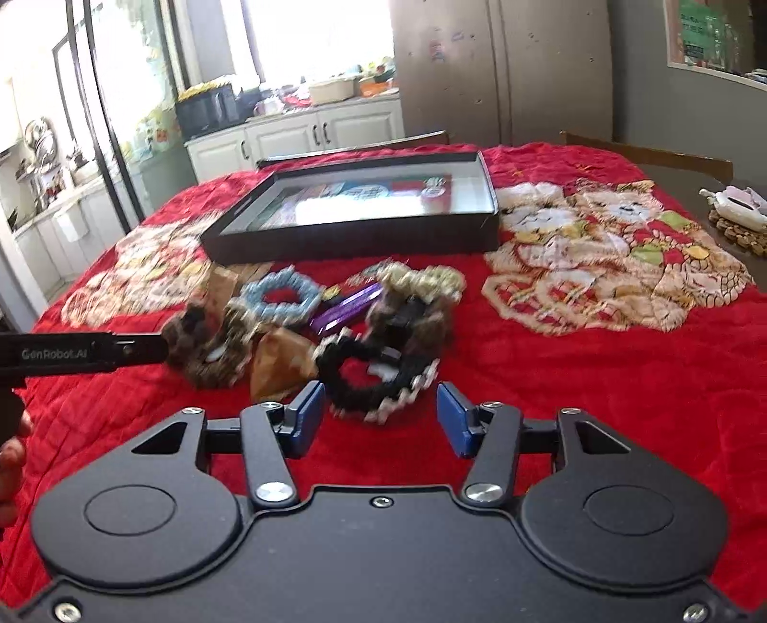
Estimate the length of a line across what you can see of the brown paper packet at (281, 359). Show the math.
Real size ≈ 4.5 cm
Opposite edges: (279, 327), (284, 397)
Apparent size = √((284 - 279)² + (397 - 327)²) = 70 px
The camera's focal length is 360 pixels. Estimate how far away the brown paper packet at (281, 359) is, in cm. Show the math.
Distance from the camera = focal length × real size / apparent size = 360 × 4.5 / 70 = 23.1 cm
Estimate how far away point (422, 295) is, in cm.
23.0
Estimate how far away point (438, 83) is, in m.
1.19
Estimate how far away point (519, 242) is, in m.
0.32
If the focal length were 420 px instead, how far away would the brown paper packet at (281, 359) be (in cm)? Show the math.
Distance from the camera = focal length × real size / apparent size = 420 × 4.5 / 70 = 27.0 cm
